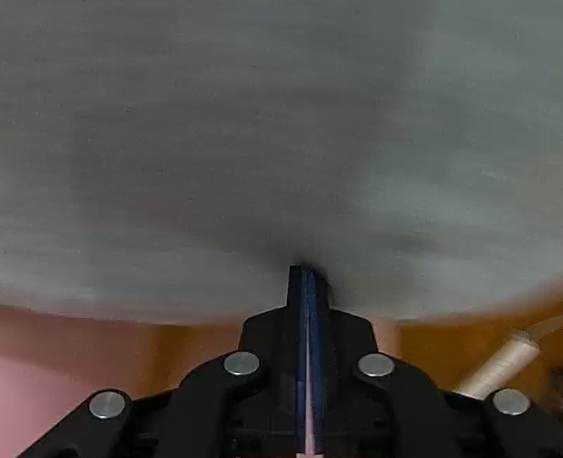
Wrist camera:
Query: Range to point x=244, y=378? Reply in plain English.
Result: By my estimate, point x=244, y=378 is 0.073 m from the camera.
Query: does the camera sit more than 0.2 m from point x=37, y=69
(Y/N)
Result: N
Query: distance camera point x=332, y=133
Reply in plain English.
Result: The z-distance from the camera to point x=332, y=133 is 0.094 m.
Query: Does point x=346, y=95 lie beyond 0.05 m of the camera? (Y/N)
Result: Y
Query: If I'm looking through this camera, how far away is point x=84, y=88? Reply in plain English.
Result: Point x=84, y=88 is at a depth of 0.089 m.
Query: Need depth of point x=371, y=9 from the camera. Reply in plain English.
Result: Point x=371, y=9 lies at roughly 0.076 m from the camera.
